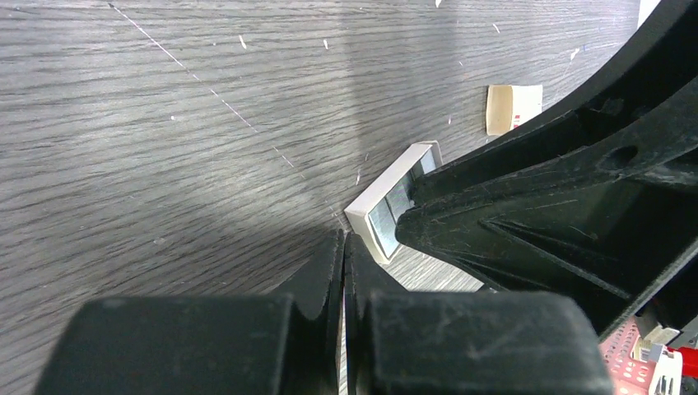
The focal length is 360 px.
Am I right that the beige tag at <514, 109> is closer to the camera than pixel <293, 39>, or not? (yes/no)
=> no
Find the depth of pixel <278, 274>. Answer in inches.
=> 5.3 inches
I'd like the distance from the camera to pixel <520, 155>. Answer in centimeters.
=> 14.2 centimeters
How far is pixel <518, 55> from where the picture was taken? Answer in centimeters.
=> 25.2 centimeters
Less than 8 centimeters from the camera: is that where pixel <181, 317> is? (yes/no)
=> yes
